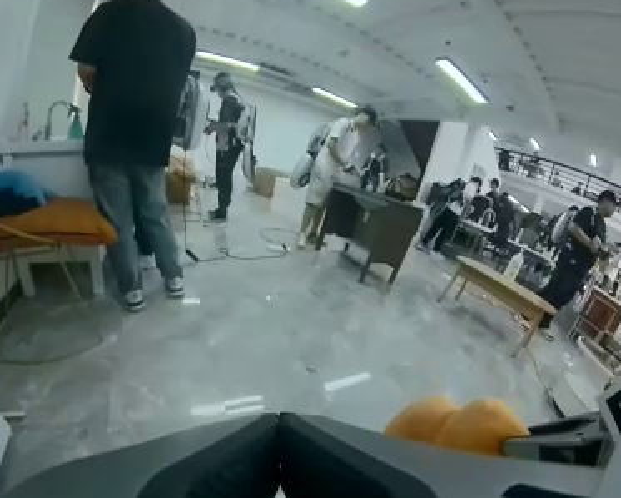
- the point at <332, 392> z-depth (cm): 99
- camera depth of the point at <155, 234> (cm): 116
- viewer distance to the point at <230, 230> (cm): 284
